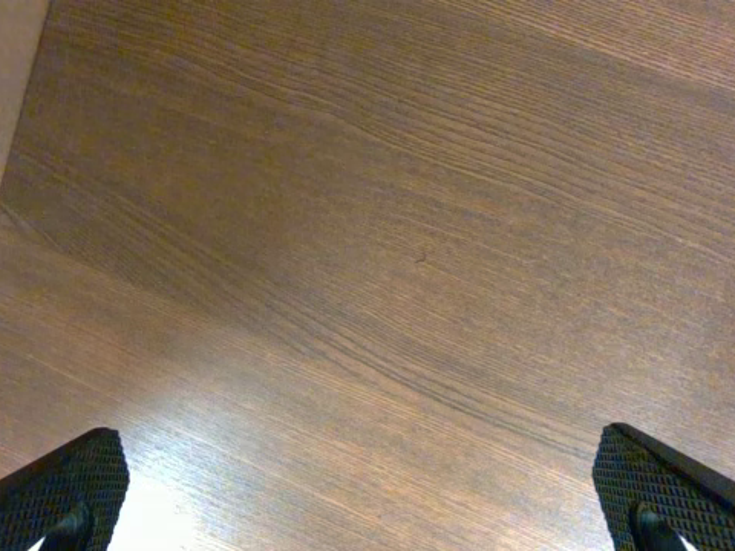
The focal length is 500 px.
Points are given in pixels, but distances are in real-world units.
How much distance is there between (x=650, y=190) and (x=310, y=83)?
254 millimetres

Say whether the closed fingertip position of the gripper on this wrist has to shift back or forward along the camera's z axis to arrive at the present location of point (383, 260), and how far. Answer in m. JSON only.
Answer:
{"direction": "forward", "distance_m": 0.274}

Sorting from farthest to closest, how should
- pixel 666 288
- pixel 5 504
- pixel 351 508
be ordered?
pixel 351 508 → pixel 666 288 → pixel 5 504

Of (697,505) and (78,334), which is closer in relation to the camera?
(697,505)

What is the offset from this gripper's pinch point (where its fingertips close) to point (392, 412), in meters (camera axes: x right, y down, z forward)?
(0.020, 0.069, 0.278)

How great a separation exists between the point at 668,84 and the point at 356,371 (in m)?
0.295

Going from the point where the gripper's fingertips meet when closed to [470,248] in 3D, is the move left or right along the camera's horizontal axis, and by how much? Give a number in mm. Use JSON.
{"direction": "right", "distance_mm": 76}

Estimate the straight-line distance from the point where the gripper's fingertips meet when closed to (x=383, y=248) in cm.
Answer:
28.0

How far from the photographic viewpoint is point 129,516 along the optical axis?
413 mm

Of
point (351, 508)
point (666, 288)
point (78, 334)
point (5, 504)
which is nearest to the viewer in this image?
point (5, 504)

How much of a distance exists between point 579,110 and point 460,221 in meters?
0.111

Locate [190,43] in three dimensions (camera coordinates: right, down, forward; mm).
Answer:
(-139, -182, 387)

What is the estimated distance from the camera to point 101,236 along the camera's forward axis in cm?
40.7

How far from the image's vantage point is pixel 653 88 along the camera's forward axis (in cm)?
33.5

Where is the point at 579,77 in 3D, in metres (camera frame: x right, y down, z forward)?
(0.146, -0.137, 0.342)

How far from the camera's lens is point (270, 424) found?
1.277 ft

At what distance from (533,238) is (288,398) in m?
0.219

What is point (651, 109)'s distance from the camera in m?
0.336

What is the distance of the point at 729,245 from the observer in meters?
0.332

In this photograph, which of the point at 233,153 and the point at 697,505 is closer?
the point at 697,505

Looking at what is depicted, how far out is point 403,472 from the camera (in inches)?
14.71

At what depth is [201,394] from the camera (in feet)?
1.304

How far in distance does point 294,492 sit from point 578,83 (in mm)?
367

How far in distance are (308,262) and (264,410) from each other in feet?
0.401

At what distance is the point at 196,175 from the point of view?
15.39 inches

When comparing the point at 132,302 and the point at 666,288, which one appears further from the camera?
the point at 132,302

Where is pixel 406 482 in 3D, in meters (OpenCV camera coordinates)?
(0.029, 0.156, 0.374)
